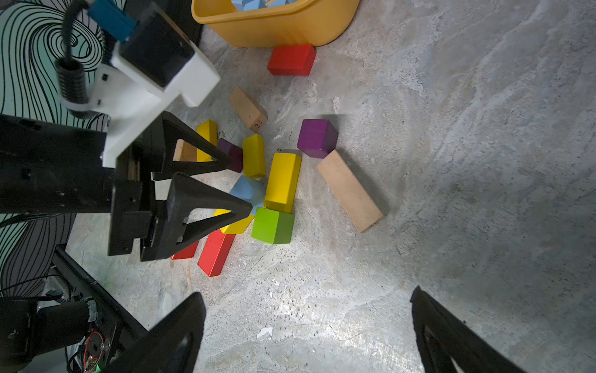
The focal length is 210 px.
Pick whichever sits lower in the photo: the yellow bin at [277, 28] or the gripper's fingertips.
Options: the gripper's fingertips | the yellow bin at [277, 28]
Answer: the gripper's fingertips
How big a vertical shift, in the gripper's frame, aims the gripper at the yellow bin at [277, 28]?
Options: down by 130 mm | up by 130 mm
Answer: up by 130 mm
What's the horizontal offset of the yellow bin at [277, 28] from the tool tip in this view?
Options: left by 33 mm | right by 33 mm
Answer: left by 33 mm
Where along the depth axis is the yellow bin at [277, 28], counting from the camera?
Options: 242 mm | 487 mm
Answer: 242 mm
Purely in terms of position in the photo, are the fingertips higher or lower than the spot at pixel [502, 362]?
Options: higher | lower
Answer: higher
